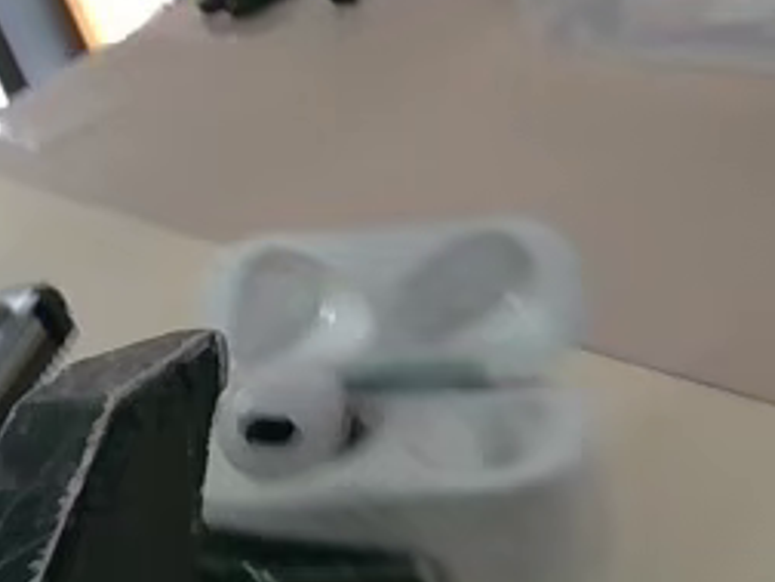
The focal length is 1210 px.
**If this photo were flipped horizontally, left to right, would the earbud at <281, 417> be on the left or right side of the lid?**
right

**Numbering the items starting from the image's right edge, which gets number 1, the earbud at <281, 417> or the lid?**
the lid

